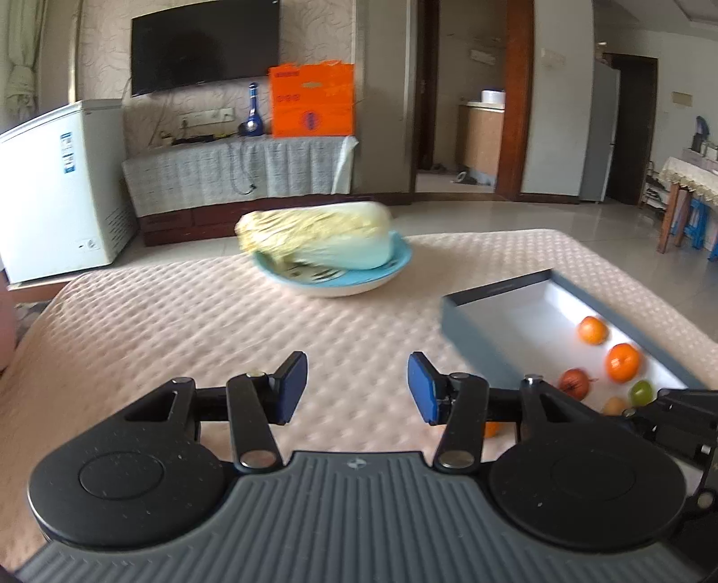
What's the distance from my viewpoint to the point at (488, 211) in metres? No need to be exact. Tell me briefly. About 2.3m.
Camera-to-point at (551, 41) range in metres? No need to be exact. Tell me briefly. I'd say 1.9m.
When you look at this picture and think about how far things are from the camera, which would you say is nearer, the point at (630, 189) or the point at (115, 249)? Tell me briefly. The point at (115, 249) is in front.
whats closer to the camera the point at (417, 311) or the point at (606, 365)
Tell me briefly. the point at (606, 365)
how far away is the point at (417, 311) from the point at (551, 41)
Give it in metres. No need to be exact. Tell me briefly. They're about 2.9m apart.
